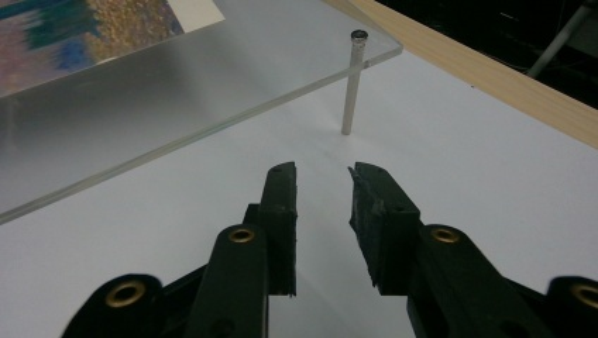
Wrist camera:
Seen from the camera, which is farther off, point [483, 41] or the metal pin @ [350, 85]? Reply in plain English. Out of point [483, 41] and the metal pin @ [350, 85], the one further from the camera is point [483, 41].
Which is at less depth: point [507, 124] or point [566, 233]? Reply in plain English. For point [507, 124] versus point [566, 233], closer to the camera is point [566, 233].
What depth would a depth sensor at the camera report for point [327, 185] in inches? Reply in plain English. Point [327, 185] has a depth from the camera of 6.6 inches.
How far is point [398, 314] from where the picture was taken in inches? Reply in plain English. The camera depth at point [398, 314] is 5.0 inches.
If I'm looking through this camera, how far away is point [571, 154] in inches? Reply in plain English. The z-distance from the camera to point [571, 154] is 7.9 inches.
If I drew a straight line from point [571, 154] to the metal pin @ [350, 85], how long would it be in inches? Reply in plain English. Taking depth into account, point [571, 154] and the metal pin @ [350, 85] are 6.2 inches apart.
Give the 3D distance separating point [483, 41] and point [69, 245]. Use inches. Reply in plain English. As the crow flies, point [483, 41] to point [69, 245] is 74.9 inches.
Camera-to-point [69, 245] range in inches? Reply in plain English. The distance from the camera to point [69, 245] is 5.3 inches.
